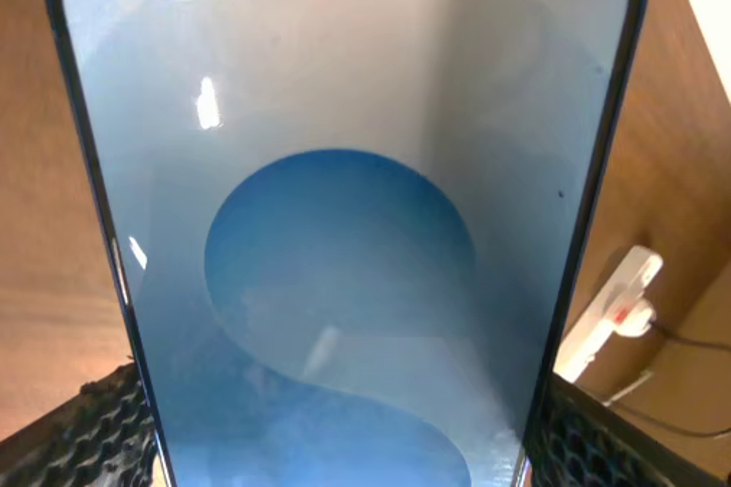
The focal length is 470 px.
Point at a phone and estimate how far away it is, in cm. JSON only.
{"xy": [345, 120], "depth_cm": 6.6}
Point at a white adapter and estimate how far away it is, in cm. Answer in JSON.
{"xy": [617, 313], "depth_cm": 57.4}
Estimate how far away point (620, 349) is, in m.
0.760
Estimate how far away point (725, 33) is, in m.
0.436
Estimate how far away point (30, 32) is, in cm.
19.3
